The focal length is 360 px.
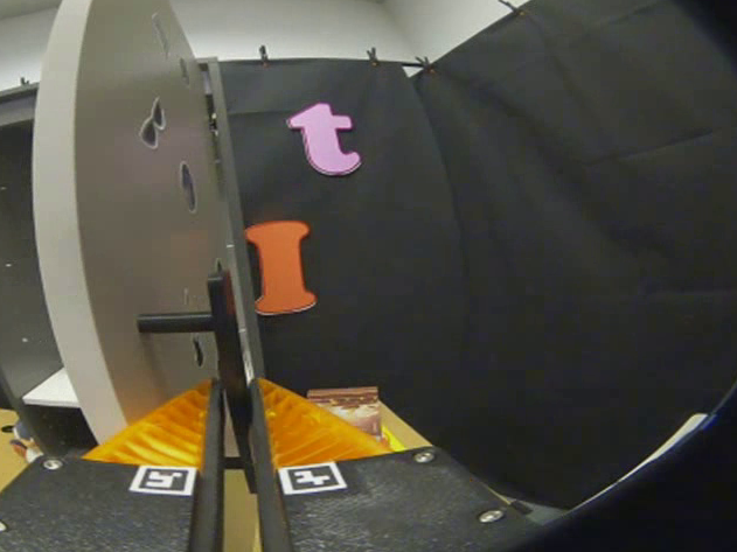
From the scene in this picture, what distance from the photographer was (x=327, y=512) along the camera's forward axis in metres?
0.058

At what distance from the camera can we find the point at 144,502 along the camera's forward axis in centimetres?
5.0

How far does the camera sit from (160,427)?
90mm

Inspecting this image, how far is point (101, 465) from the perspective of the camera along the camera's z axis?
57mm

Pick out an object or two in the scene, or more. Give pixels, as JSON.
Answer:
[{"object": "door handle", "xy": [217, 329]}]

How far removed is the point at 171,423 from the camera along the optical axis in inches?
3.72

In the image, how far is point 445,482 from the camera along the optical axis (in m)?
0.071

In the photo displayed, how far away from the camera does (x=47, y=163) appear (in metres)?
0.071
